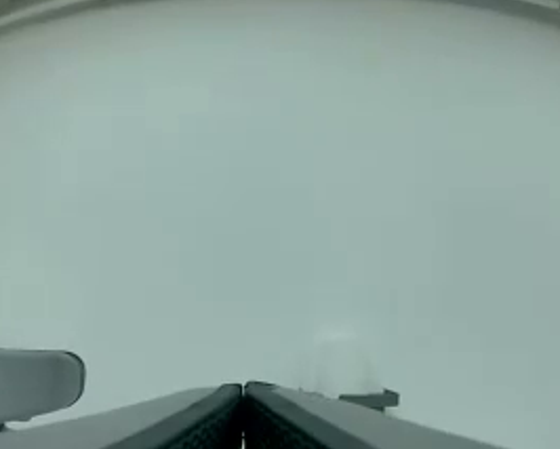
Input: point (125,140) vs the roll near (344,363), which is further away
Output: Point (125,140).
